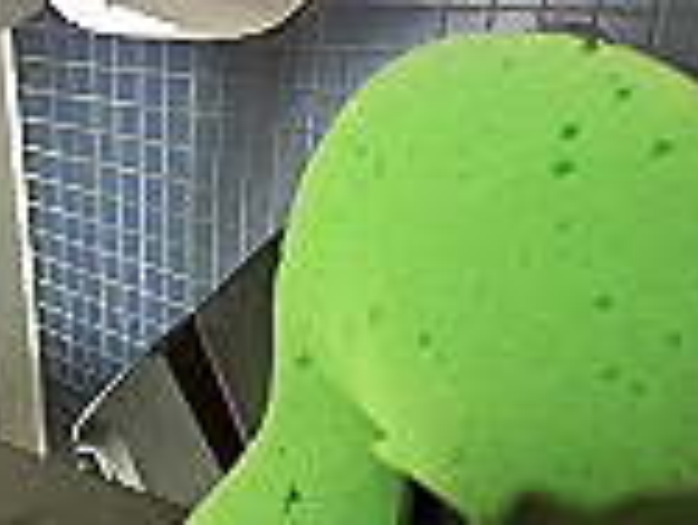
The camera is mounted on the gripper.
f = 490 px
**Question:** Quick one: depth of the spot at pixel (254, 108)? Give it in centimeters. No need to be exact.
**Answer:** 68 centimeters.

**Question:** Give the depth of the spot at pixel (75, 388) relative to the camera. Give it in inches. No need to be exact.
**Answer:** 42 inches.

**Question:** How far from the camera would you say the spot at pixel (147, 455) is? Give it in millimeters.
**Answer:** 500 millimeters.

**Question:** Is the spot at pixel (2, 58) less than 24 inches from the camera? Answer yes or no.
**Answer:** No.

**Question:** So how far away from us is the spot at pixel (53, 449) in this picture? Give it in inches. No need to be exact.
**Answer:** 45 inches.

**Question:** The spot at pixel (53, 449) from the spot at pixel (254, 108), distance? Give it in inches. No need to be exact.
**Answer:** 38 inches.

